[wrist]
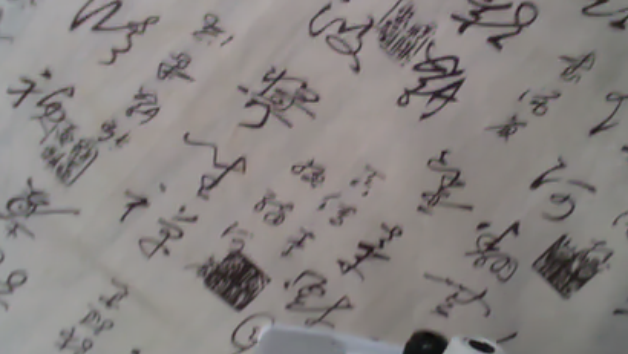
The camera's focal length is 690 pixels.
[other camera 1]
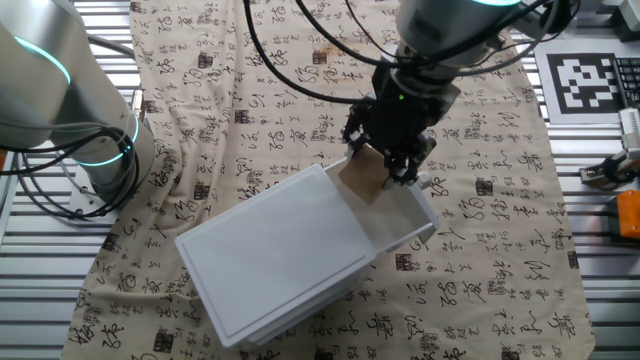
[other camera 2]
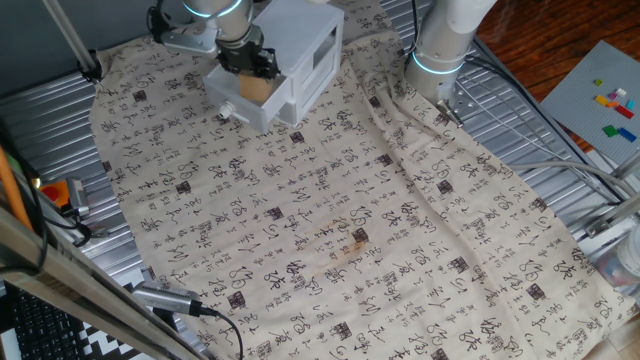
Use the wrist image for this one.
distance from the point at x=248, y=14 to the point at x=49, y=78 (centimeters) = 11.3
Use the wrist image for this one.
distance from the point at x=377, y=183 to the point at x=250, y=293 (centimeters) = 9.9
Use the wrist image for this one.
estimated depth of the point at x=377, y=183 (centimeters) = 39.3
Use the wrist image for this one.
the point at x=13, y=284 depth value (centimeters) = 40.9
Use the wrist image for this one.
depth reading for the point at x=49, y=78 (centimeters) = 38.9
